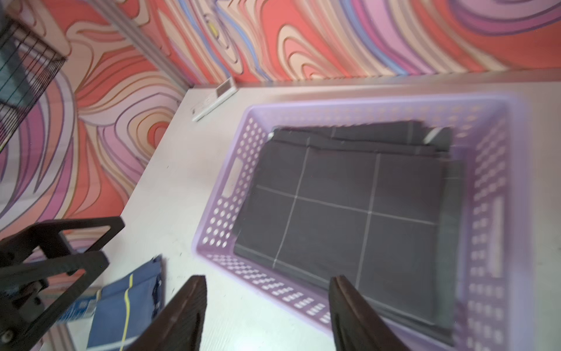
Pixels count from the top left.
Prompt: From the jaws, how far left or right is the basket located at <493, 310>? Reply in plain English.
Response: The arm's lateral step to align the jaws with the basket located at <493, 310> is 17.5 centimeters right.

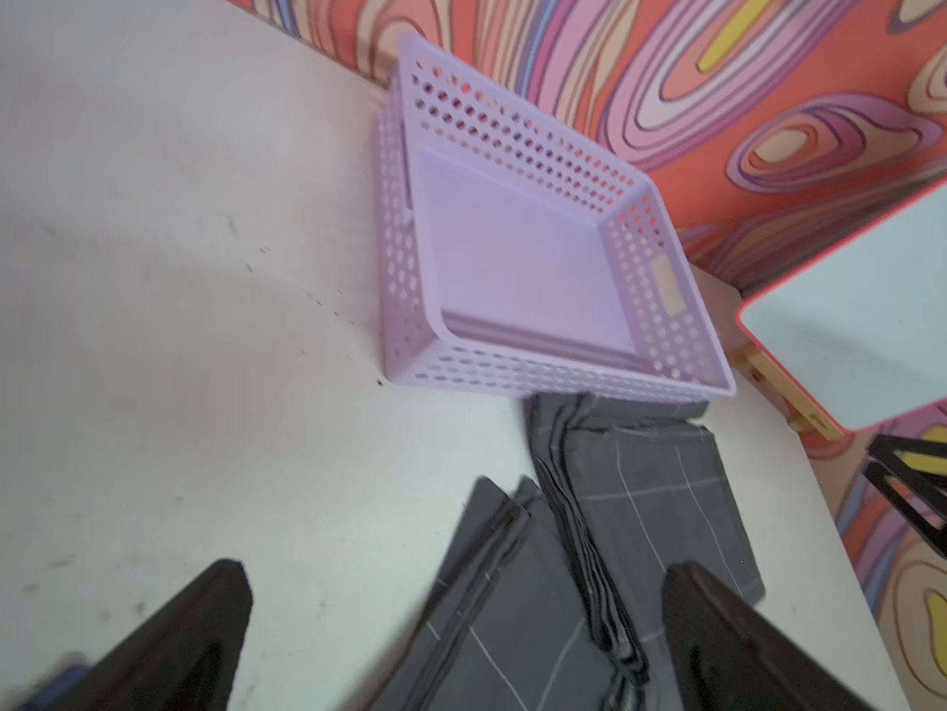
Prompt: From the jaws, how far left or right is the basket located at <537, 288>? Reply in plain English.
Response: The arm's lateral step to align the jaws with the basket located at <537, 288> is 8.4 centimeters right.

